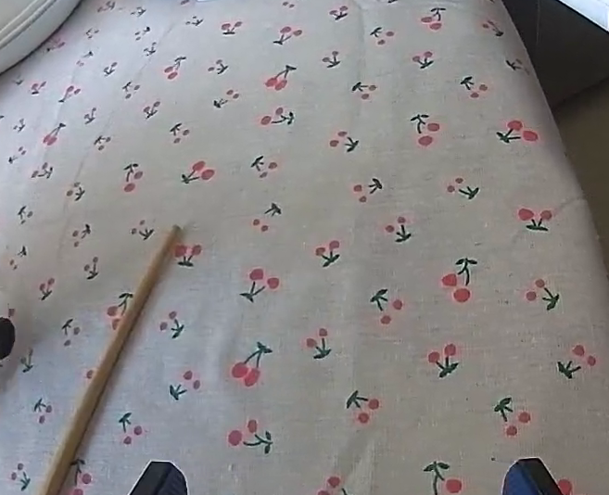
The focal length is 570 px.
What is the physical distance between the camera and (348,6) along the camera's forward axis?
306 millimetres

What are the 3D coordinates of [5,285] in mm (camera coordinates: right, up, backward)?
(-166, -16, -285)

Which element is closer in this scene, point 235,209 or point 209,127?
point 235,209

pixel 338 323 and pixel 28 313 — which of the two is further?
pixel 28 313

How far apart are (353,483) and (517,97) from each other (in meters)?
0.18

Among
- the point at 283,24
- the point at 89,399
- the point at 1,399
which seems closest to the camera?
the point at 89,399

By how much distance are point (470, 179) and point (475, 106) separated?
41 millimetres

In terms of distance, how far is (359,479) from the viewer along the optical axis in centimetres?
18.3

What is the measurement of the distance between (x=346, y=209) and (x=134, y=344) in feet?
0.35

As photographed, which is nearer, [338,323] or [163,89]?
[338,323]

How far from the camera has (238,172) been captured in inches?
10.54

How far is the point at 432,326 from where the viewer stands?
0.20m

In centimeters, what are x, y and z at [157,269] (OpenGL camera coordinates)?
(-6.7, -0.9, -25.3)

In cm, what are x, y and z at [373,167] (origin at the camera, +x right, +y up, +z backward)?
(2.9, 3.5, -24.6)

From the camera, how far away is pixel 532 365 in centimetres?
18.2

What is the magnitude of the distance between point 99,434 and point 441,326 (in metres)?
0.15

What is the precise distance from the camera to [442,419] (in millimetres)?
184

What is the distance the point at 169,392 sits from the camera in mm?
223

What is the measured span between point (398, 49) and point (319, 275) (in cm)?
13.0

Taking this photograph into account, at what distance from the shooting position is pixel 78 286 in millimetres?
267

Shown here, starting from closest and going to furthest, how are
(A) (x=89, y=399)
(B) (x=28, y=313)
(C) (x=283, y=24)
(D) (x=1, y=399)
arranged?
(A) (x=89, y=399)
(D) (x=1, y=399)
(B) (x=28, y=313)
(C) (x=283, y=24)

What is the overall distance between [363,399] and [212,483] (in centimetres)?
6.5

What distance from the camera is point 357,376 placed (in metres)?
0.20
